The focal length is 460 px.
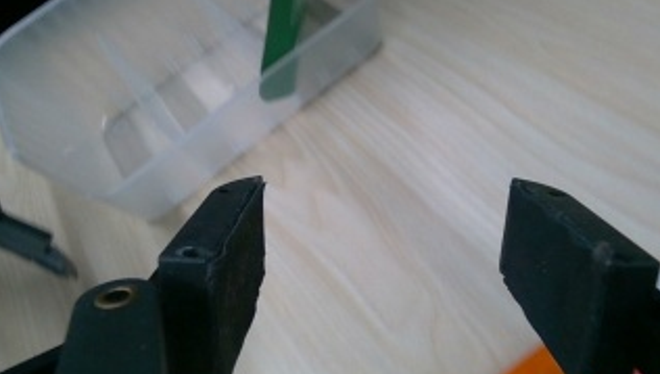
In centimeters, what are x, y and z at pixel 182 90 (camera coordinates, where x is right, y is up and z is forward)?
(-11.9, 7.8, 36.7)

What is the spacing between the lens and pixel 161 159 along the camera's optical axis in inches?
10.31

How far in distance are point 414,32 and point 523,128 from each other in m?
0.11

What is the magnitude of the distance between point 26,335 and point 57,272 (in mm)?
129

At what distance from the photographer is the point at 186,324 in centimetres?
7.0

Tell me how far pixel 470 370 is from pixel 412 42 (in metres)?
0.22

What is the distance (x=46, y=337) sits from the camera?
0.942 feet

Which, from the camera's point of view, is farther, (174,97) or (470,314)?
(174,97)

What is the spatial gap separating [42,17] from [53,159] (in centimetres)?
11.1

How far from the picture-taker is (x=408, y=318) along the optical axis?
0.23 m

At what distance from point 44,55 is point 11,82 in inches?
1.34

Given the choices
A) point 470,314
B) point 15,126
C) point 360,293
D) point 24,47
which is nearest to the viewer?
point 470,314

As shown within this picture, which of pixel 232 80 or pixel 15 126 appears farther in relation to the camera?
pixel 232 80

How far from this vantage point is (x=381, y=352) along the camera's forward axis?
0.725ft

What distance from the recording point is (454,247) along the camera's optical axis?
23.5 centimetres

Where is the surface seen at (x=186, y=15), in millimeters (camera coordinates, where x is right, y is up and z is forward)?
(-113, 136, 358)

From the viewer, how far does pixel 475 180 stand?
25.0 centimetres

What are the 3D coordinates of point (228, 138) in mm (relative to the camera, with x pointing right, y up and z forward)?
(-64, 31, 289)

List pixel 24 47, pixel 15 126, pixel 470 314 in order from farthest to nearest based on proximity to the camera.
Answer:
pixel 24 47
pixel 15 126
pixel 470 314

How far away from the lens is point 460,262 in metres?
0.23

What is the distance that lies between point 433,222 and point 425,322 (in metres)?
0.05

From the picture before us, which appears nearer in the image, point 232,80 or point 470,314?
point 470,314

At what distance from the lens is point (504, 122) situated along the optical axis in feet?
0.86
